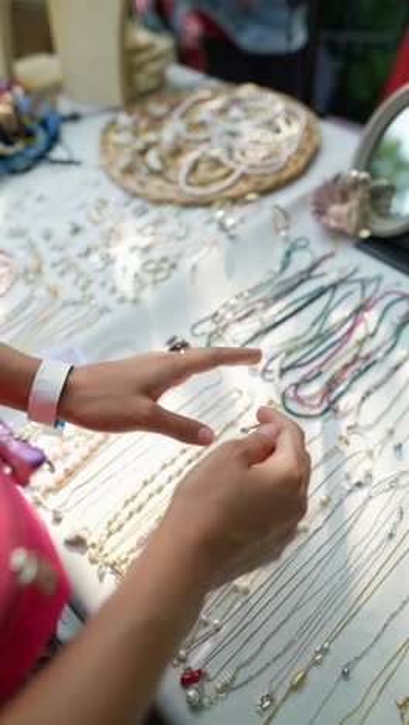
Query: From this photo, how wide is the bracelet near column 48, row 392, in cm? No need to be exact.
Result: I'd say 3 cm.
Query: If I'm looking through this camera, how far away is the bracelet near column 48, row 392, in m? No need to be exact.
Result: Close to 0.82 m.
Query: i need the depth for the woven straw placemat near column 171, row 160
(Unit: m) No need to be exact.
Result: 1.32 m, roughly.
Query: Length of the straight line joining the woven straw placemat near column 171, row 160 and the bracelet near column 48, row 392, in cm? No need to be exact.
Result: Roughly 61 cm in a straight line.
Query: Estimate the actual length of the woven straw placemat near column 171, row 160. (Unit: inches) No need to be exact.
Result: It comes to about 13 in.
